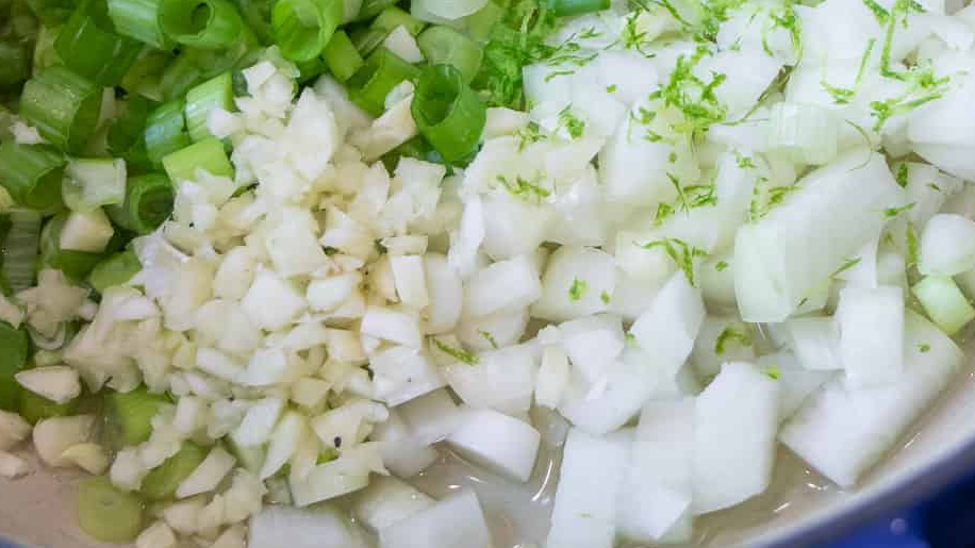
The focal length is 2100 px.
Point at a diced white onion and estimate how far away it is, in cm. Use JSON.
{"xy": [304, 540], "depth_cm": 23.2}
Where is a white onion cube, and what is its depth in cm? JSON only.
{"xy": [733, 437], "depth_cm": 23.0}
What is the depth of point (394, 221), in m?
0.242
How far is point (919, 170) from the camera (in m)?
0.245
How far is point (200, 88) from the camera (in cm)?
24.9
